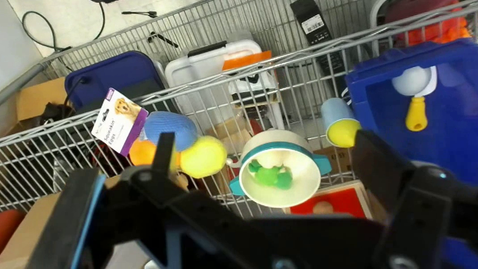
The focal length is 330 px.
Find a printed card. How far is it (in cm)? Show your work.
Position in the image: (121, 122)
Endpoints: (99, 111), (139, 134)
Apparent span = √((139 - 99)² + (134 - 111)²) = 46 px
Actual span ≈ 7.8 cm
Depth = focal length × actual span / apparent span = 330 × 7.8 / 46 = 56.0 cm
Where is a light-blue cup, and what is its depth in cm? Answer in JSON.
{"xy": [337, 117], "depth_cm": 44.1}
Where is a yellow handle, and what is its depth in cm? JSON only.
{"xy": [416, 112], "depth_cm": 45.8}
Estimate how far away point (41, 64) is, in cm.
121.5
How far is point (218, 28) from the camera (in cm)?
109.0
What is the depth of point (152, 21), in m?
1.058
